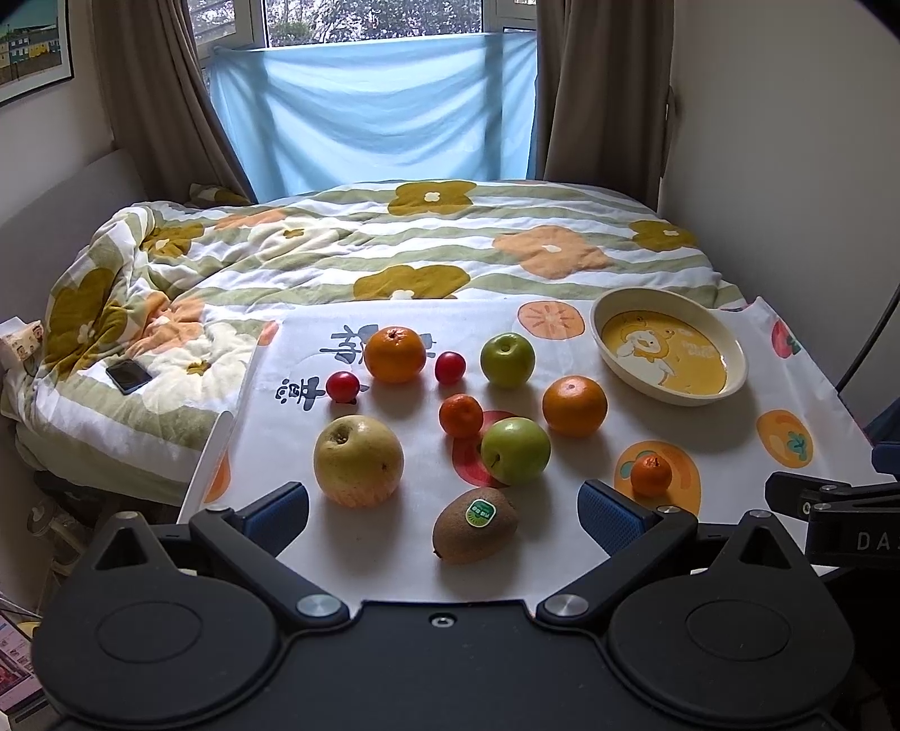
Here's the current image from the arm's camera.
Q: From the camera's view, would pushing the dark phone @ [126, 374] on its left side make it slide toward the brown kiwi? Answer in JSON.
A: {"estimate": "yes"}
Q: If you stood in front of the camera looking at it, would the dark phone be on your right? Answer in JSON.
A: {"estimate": "yes"}
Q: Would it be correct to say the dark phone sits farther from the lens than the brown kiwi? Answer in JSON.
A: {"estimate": "yes"}
